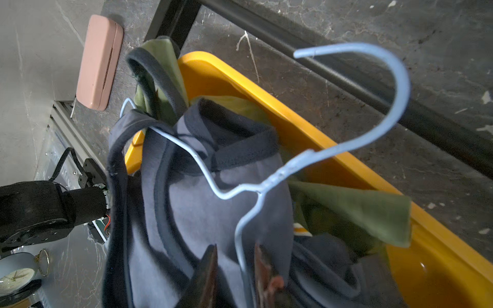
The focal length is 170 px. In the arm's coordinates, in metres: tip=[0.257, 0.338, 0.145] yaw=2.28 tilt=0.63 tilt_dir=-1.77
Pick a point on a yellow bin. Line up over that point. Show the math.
Yellow bin: pixel (442, 274)
Spot straight below the gripper: (238, 252)
Gap right in the image ≈ 0.136 m
Gap up in the image ≈ -0.040 m
Image right, in the arm's axes = (cos(yaw), sin(yaw)) = (cos(2.28), sin(2.28)) = (-0.651, 0.759)
Image up, in the arm's axes = (-sin(yaw), cos(yaw)) = (-0.759, -0.651)
Move = gap right × image right + gap up × image up = 0.136 × (-0.651, 0.759) + (-0.040) × (-0.759, -0.651) = (-0.058, 0.129) m
New position = tip + move = (0.257, 0.338) + (-0.058, 0.129) = (0.199, 0.467) m
Length of the move = √((-0.058)² + 0.129²) = 0.141 m
Lined up already (within 0.02 m)? 0.141 ≥ 0.02, so no
